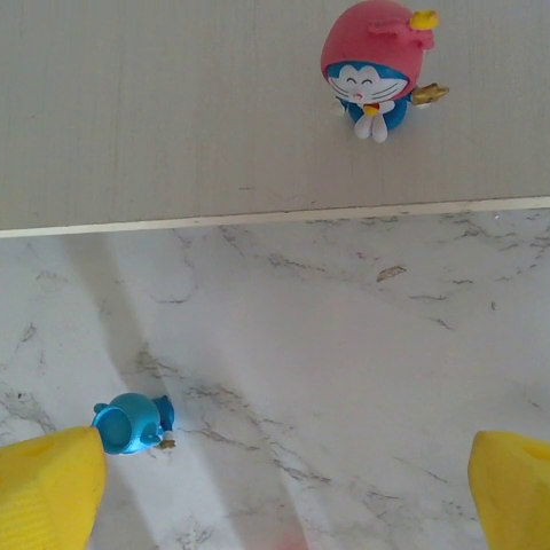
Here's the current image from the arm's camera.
Q: Scanning the picture right to left like Arabic text, which would you reach first, the red-hooded blue-and-white toy at column 378, row 68 or the blue toy at column 132, row 423?
(A) the blue toy
(B) the red-hooded blue-and-white toy
A: B
Q: If the camera were centred on the blue toy at column 132, row 423 and should pan to centre the red-hooded blue-and-white toy at column 378, row 68, which pan direction would be an error, left or right?
(A) right
(B) left
A: B
Q: Would a stick that only spans the distance from the camera to the red-hooded blue-and-white toy at column 378, row 68 be long enough to touch the blue toy at column 132, row 423 from the camera?
(A) yes
(B) no
A: B
Q: If the items were listed from top to bottom as they appear in the image, would the blue toy at column 132, row 423 come before the red-hooded blue-and-white toy at column 378, row 68?
(A) no
(B) yes
A: A
Q: Does the red-hooded blue-and-white toy at column 378, row 68 fail to be farther from the lens than the blue toy at column 132, row 423?
(A) yes
(B) no
A: A
